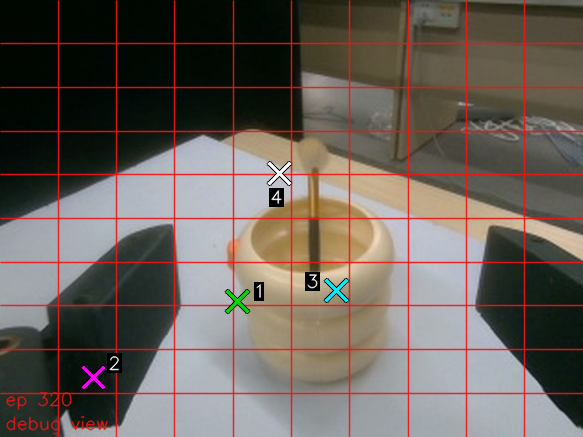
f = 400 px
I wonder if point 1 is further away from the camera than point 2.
yes
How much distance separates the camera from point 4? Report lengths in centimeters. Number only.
52.0
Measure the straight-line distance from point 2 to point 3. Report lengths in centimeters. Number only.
16.7
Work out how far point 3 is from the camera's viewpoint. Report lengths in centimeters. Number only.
22.2
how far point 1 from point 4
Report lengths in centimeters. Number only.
22.0
